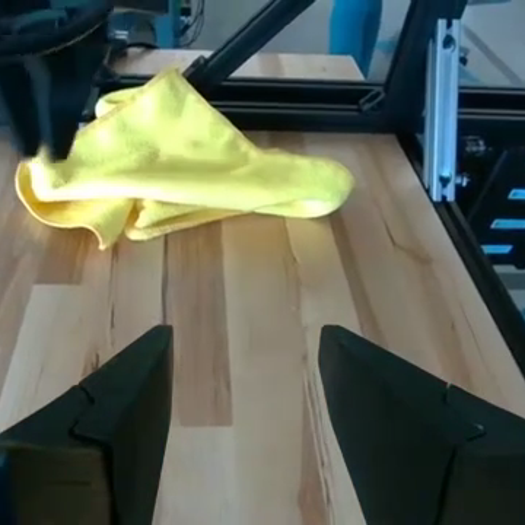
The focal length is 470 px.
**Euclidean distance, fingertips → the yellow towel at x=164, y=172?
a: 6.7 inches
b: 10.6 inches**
b

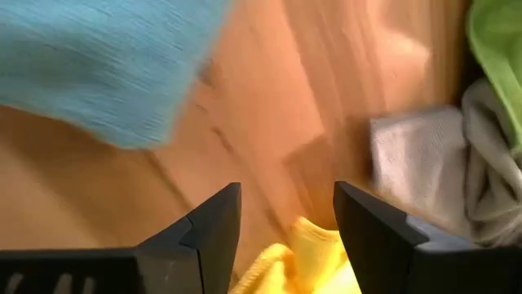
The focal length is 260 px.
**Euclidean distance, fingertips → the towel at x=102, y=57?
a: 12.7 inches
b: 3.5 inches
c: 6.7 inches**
b

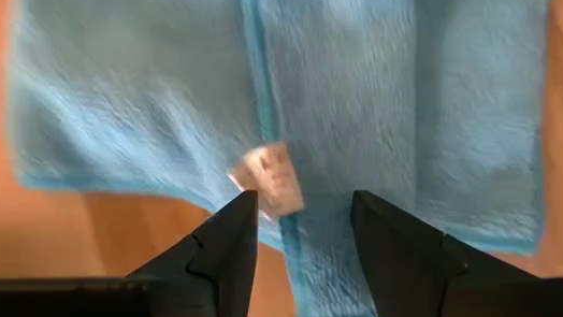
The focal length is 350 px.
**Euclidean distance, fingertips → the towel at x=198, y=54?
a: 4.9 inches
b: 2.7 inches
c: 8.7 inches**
b

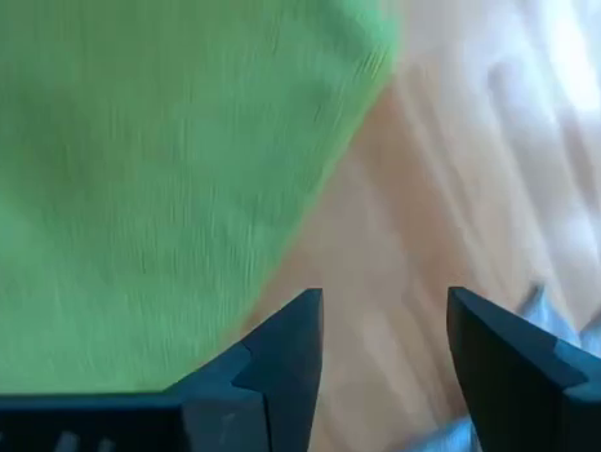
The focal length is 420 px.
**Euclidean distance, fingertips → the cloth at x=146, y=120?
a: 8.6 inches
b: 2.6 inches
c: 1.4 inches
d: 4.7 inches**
d

